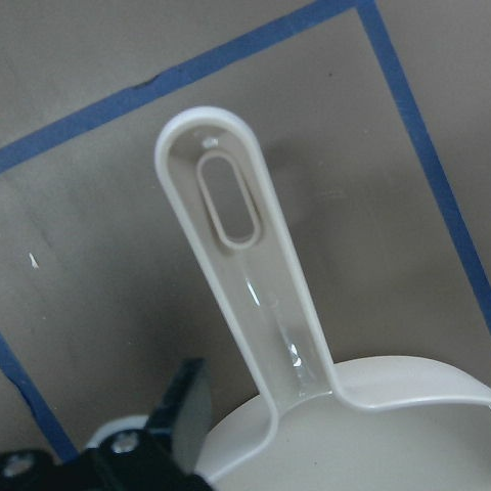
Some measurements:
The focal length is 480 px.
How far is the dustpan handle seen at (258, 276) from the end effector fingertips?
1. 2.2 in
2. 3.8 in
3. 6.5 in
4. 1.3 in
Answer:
2
